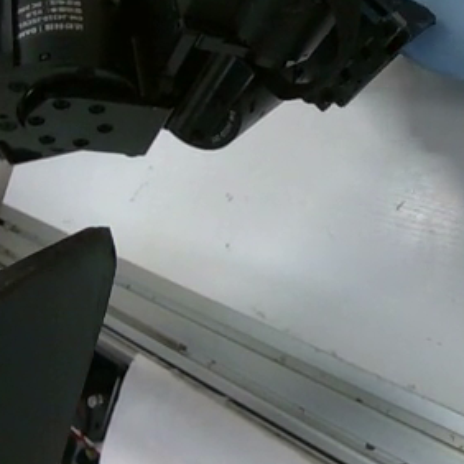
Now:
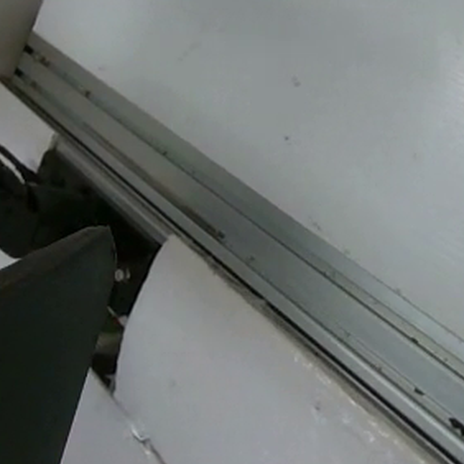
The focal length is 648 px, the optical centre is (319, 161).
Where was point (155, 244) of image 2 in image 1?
[123, 366]
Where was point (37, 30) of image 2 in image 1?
[6, 202]
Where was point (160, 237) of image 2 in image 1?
[127, 359]
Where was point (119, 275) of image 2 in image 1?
[92, 402]
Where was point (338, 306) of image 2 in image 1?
[290, 385]
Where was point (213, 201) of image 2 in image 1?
[172, 317]
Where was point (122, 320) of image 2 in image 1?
[98, 446]
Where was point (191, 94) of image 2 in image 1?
[145, 227]
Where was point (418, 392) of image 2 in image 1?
[369, 447]
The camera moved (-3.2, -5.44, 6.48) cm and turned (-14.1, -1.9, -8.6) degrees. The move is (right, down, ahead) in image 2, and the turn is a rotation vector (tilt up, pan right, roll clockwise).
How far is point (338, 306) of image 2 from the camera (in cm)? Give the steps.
In image 1: (290, 385)
Lens distortion: small
Corrected for the turn = (290, 385) rotated by (14.1, 1.9, 8.6) degrees = (293, 213)
Disparity in y = 213 - 306 = -93 px
Pixels from centre = 213 - 161 = 52 px
Depth = (focal length · move down - pixels from centre · move ahead) / disparity = (648 · (-5.44) - 52 · 6.48) / (-93) = (-3525.12 - 336.96) / (-93) = -3862.08 / (-93) = 41.5 cm
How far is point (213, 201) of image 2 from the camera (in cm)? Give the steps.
In image 1: (172, 317)
Lens distortion: small
Corrected for the turn = (172, 317) rotated by (14.1, 1.9, 8.6) degrees = (188, 133)
Disparity in y = 133 - 201 = -68 px
Pixels from centre = 133 - 161 = -28 px
Depth = (focal length · move down - pixels from centre · move ahead) / disparity = (648 · (-5.44) - (-28) · 6.48) / (-68) = (-3525.12 - (-181.44)) / (-68) = -3343.68 / (-68) = 49.2 cm
